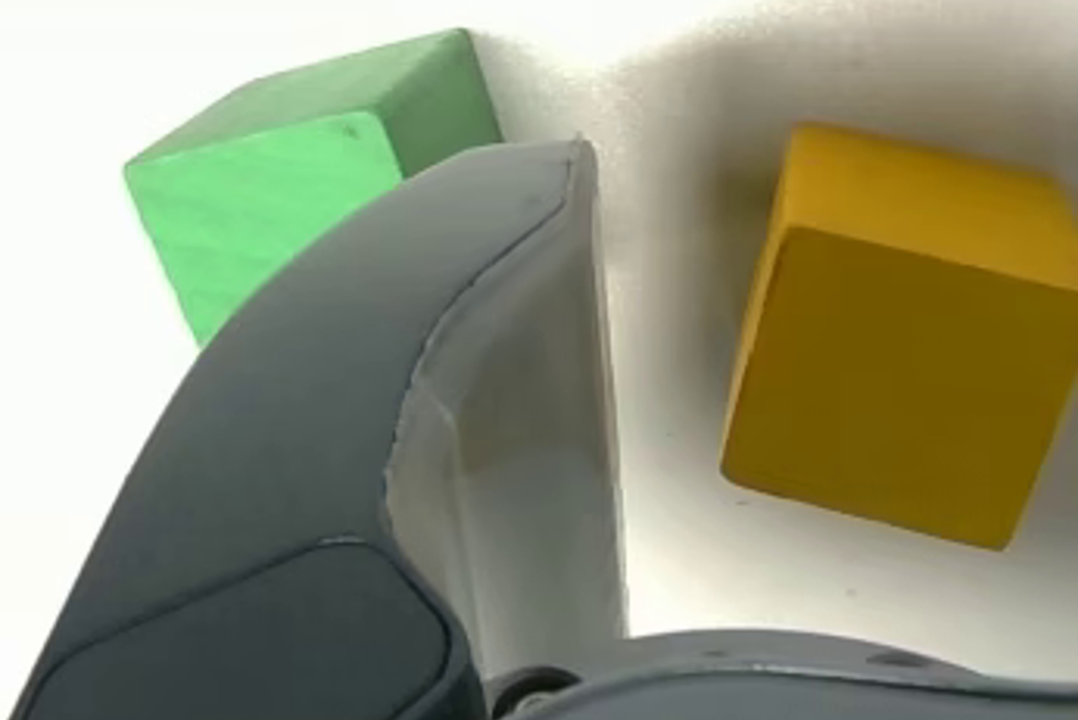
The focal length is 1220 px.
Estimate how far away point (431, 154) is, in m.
0.165
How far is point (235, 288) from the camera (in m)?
0.169
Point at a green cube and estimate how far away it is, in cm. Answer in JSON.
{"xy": [300, 179], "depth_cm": 15.9}
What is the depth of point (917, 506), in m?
0.161
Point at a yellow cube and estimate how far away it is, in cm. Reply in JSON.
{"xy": [911, 338], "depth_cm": 15.2}
